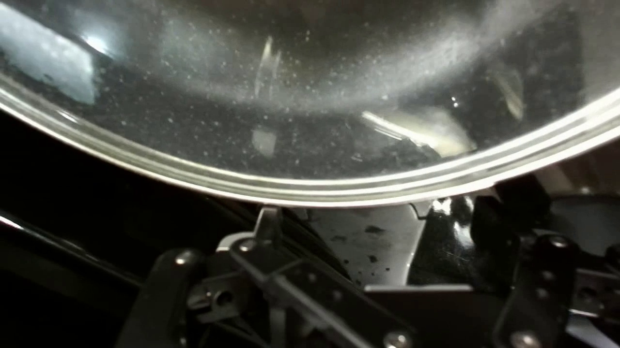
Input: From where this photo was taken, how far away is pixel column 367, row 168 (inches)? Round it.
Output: 5 in.
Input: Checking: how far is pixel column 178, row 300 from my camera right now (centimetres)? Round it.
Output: 9 cm.
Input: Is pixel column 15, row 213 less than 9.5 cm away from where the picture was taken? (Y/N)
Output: N.
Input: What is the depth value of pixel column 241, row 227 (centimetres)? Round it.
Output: 28 cm.
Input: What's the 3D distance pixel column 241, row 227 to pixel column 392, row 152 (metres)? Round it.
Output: 0.18 m.
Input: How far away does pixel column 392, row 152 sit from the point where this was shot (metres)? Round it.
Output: 0.13 m.
